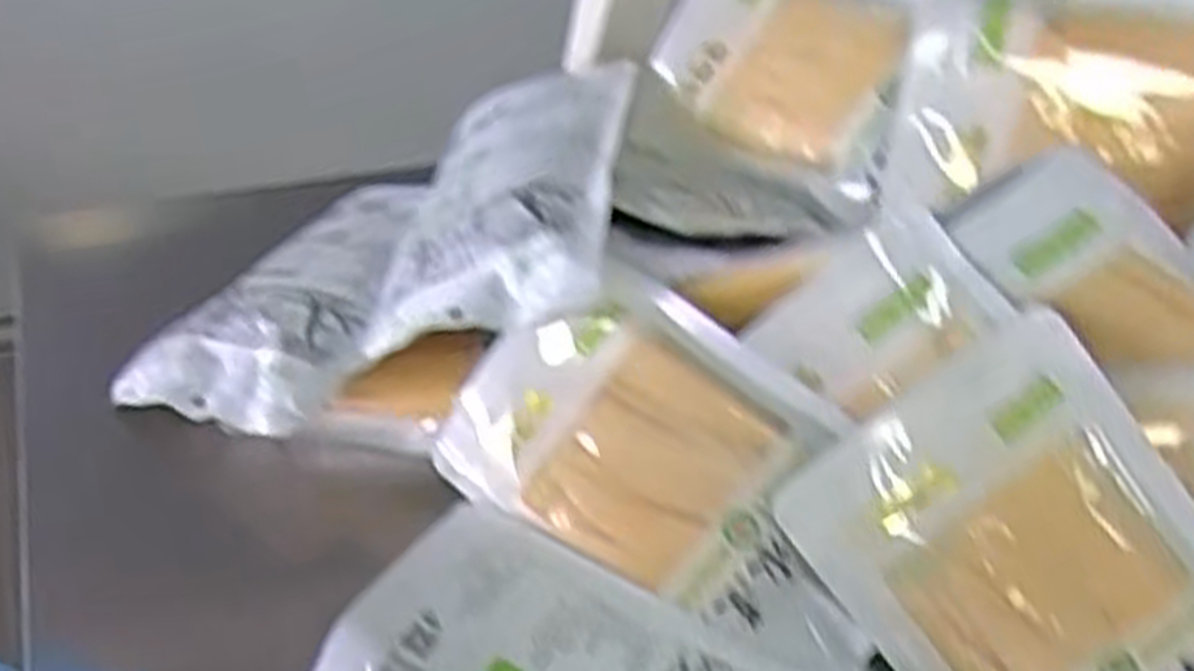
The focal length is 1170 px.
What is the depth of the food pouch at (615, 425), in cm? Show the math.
Edges: (453, 403), (821, 593)
True size ~ 21.6 cm
Apparent size = sqrt((821 - 453)**2 + (593 - 403)**2) = 414 px
Depth = focal length * true size / apparent size = 1170 * 21.6 / 414 = 61.0 cm
